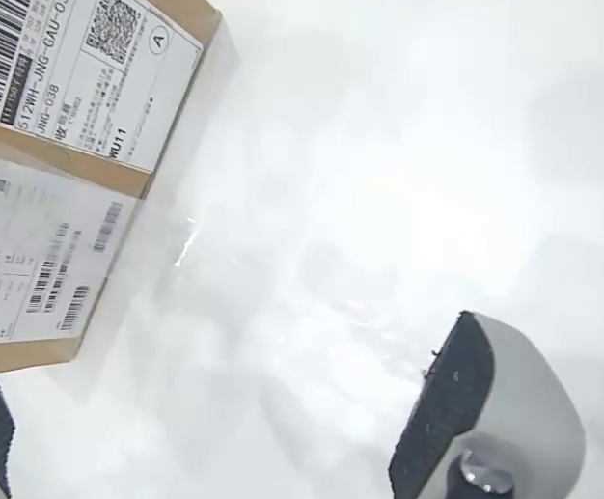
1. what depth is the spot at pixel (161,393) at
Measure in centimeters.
26.3
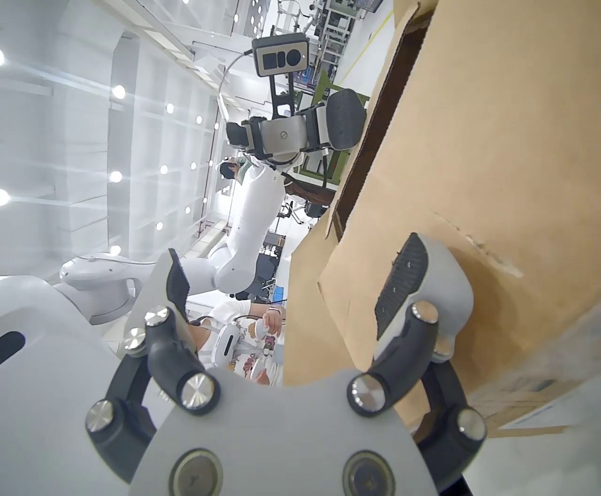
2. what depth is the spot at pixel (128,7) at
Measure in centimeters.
328.1
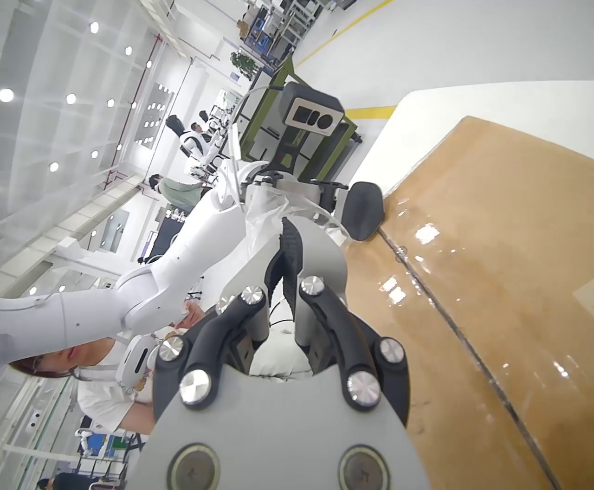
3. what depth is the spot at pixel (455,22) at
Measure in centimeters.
135.2
